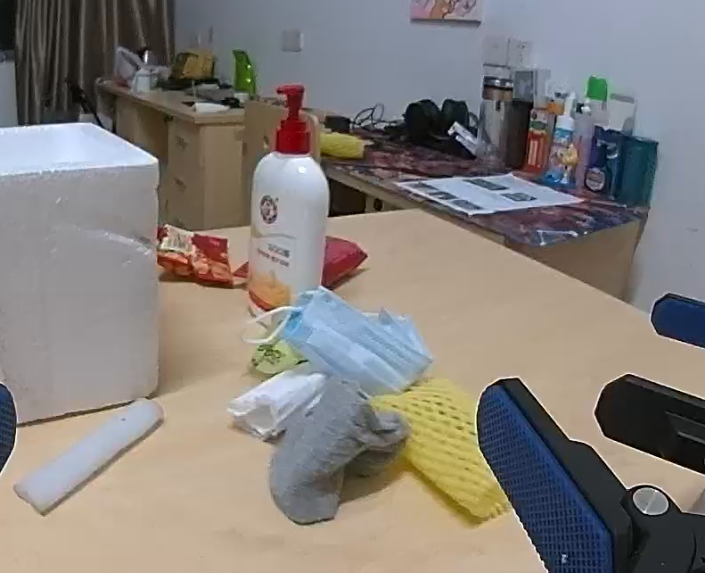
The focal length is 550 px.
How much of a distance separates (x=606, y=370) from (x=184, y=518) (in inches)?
14.28

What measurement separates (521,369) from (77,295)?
339mm

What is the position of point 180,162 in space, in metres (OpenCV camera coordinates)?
(-0.615, -0.443, 1.873)

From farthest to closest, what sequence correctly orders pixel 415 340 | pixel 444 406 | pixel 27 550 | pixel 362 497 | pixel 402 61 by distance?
pixel 402 61
pixel 415 340
pixel 444 406
pixel 362 497
pixel 27 550

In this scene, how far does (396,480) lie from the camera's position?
0.306 meters

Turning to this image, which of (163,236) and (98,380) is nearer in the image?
(98,380)

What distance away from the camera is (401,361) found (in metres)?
0.357

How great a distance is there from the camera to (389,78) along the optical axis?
171.9cm

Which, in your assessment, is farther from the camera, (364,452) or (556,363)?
(556,363)

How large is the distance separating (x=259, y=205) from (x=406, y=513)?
0.255 meters

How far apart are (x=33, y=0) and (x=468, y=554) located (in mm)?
3686

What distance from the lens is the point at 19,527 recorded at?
218 mm

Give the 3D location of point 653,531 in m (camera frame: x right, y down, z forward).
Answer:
(0.047, 0.038, 0.069)

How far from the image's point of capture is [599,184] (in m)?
1.111

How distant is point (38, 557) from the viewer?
0.206 meters

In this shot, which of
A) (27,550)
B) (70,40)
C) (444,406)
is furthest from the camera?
(70,40)

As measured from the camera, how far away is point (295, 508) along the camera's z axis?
10.43 inches

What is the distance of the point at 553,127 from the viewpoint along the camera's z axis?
46.67 inches

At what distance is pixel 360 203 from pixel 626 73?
2.271 feet

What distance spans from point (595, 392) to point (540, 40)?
1.110 metres

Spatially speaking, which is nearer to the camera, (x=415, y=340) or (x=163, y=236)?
(x=415, y=340)

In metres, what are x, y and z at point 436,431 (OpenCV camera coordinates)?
(0.050, 0.084, 0.309)

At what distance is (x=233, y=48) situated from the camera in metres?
2.593
